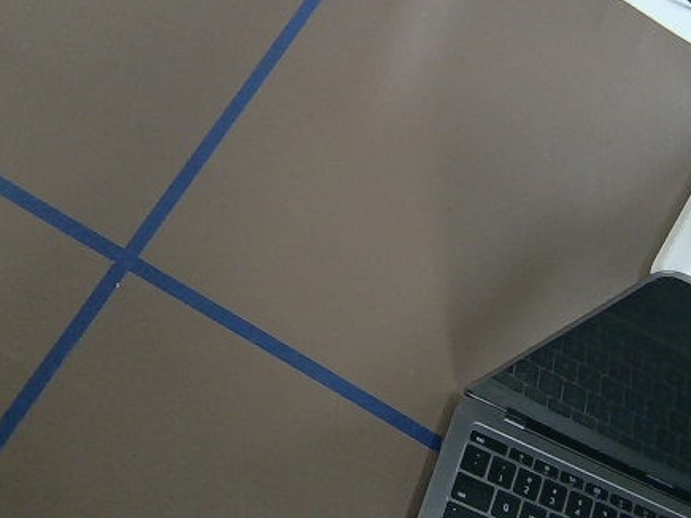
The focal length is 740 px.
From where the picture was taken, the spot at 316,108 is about 52.2 cm away.
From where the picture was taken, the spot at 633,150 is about 57.1 cm away.
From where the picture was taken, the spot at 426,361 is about 49.2 cm away.
